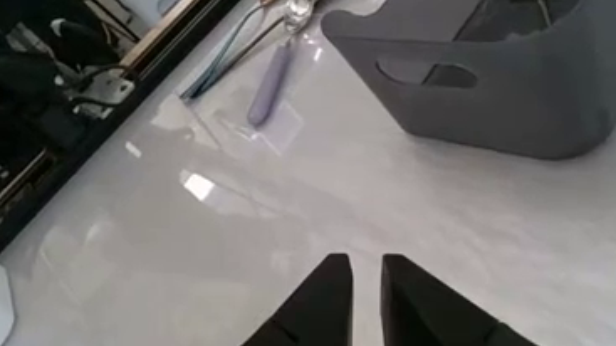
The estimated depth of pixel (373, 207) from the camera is 30.8 cm.
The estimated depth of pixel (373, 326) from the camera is 25.6 cm.
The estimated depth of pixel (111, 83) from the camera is 62.0 cm.
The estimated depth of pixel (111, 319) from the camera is 37.4 cm.
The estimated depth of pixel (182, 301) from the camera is 34.5 cm.
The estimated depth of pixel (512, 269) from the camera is 23.6 cm.
